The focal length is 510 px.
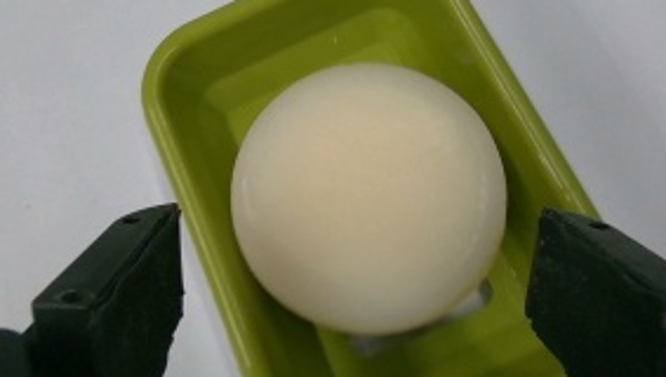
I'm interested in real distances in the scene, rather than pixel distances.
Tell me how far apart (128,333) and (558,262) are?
0.07m

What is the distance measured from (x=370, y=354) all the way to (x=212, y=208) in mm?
60

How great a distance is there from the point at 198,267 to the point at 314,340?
4.5 cm

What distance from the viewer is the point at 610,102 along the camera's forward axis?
16.4cm

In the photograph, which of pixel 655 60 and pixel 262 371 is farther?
pixel 655 60

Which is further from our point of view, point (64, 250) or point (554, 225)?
point (64, 250)

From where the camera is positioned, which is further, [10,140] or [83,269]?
[10,140]

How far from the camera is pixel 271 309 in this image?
0.432 feet

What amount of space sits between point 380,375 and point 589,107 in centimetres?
10.4

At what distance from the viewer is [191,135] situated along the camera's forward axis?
142 mm

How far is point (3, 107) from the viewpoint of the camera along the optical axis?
0.18 meters

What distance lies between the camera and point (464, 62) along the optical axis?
0.451 feet

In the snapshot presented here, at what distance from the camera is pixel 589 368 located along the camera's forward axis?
0.271ft

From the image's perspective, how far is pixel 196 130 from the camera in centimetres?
14.6

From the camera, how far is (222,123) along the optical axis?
0.518 ft

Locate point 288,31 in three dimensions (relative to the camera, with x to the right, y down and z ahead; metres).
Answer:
(-0.013, -0.046, 0.150)

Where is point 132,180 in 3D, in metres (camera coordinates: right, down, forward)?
(-0.068, -0.003, 0.170)

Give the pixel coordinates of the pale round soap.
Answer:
(368, 199)
